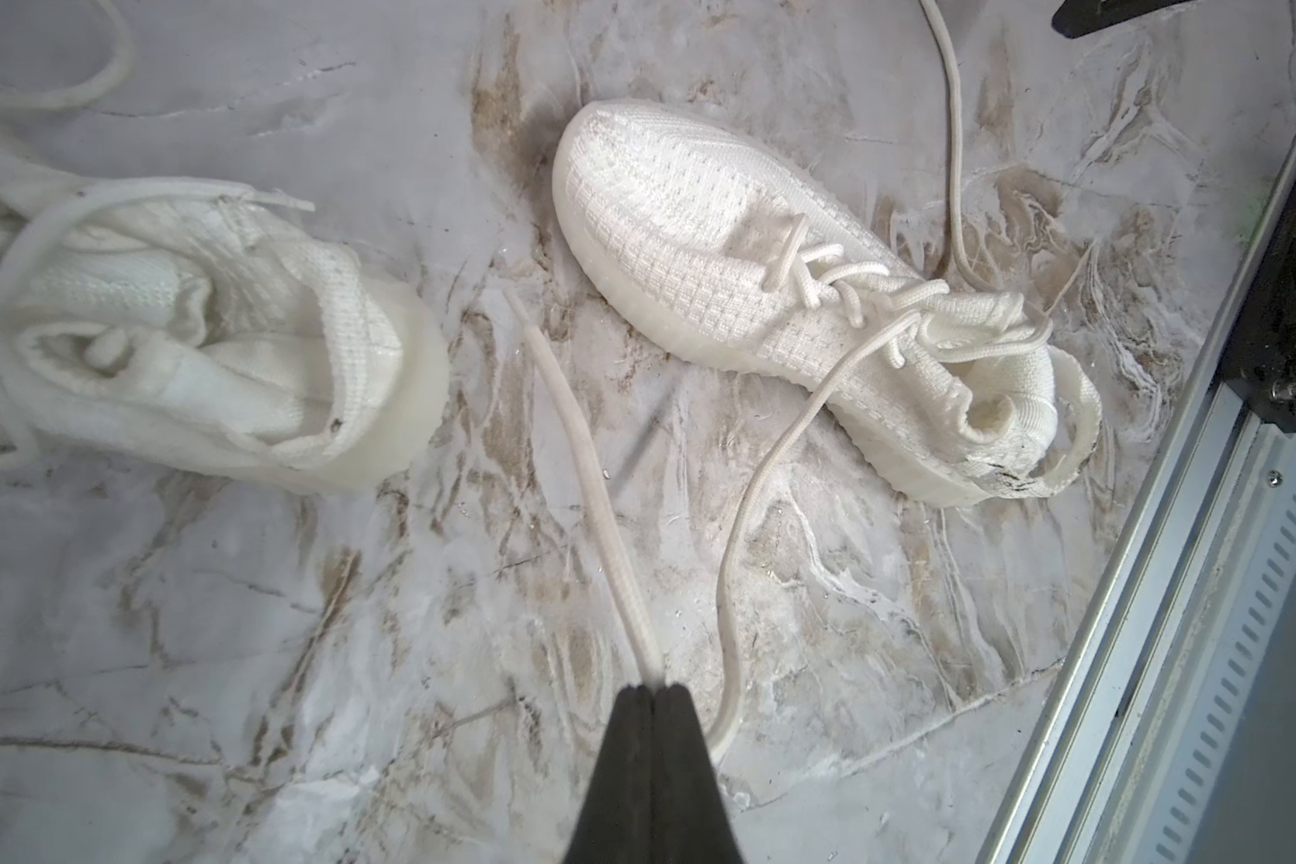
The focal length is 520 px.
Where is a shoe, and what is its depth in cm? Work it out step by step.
Pixel: (712, 241)
Opposite edges: (555, 155), (1079, 463)
Size in pixels = √((1079 - 555)² + (463 - 155)²) = 608 px
Real size ≈ 22.7 cm
Depth = focal length × real size / size in pixels = 520 × 22.7 / 608 = 19.4 cm
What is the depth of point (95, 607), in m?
0.176
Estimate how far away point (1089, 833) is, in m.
0.283
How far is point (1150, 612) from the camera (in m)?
0.300
